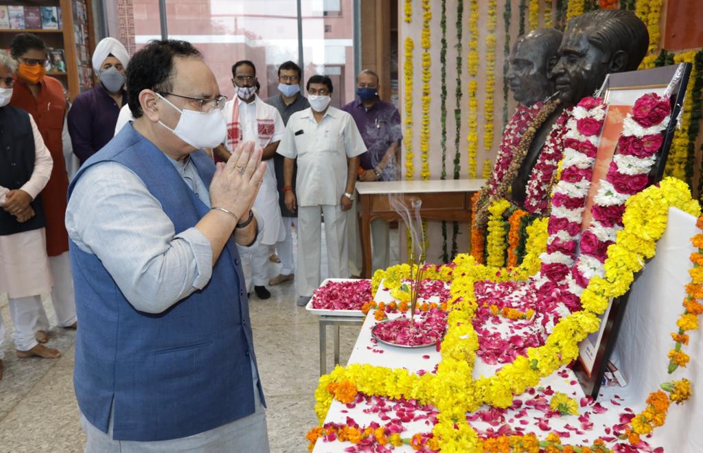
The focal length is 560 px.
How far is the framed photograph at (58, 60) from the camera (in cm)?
652.0
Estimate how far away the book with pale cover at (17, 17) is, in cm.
626.6
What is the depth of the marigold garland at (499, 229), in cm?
324.0
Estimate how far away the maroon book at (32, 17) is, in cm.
631.6
